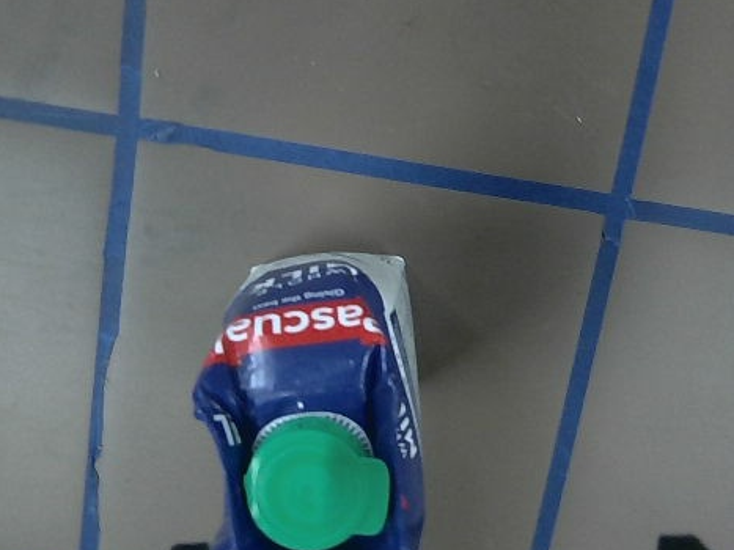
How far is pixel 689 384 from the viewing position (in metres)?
0.373

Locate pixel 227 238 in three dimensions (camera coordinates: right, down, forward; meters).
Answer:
(-0.068, -0.018, 0.358)

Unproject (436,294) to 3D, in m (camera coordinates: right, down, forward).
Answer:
(0.034, 0.010, 0.363)

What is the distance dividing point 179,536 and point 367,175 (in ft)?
0.708

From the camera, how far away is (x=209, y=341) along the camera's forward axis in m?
0.368

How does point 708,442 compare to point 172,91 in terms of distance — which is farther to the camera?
point 708,442

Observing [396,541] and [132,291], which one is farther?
[132,291]

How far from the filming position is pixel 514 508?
0.386 m

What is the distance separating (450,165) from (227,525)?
21.7cm

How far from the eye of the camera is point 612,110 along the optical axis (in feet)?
1.137

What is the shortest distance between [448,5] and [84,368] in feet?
0.822

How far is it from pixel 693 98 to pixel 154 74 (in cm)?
25.3

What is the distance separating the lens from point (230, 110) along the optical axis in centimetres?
34.6

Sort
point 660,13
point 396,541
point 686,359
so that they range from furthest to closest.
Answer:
point 686,359, point 660,13, point 396,541

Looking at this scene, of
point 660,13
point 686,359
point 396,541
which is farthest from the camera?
point 686,359

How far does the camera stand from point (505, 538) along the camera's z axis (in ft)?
1.276

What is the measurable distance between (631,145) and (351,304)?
0.208 meters

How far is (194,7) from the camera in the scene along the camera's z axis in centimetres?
33.7

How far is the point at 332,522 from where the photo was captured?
17.7 centimetres

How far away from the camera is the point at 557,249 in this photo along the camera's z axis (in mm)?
359

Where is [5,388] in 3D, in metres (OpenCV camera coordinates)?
(-0.184, 0.058, 0.373)

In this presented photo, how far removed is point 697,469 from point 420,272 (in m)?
0.182

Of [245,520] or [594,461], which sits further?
[594,461]
